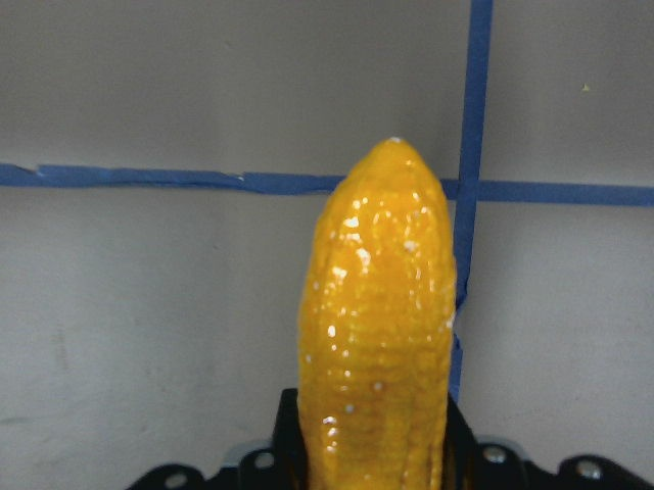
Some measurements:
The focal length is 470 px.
[request] how far away is pixel column 371, row 159 from the camera in this shot
Options: 71 mm | 131 mm
[reply] 131 mm
[request] What depth would a depth sensor at the camera report for pixel column 419, row 364?
Options: 119 mm | 54 mm
[reply] 119 mm
[request] How far does pixel column 419, row 364 sit from pixel column 633, row 177?
Options: 182 mm | 98 mm
[reply] 182 mm
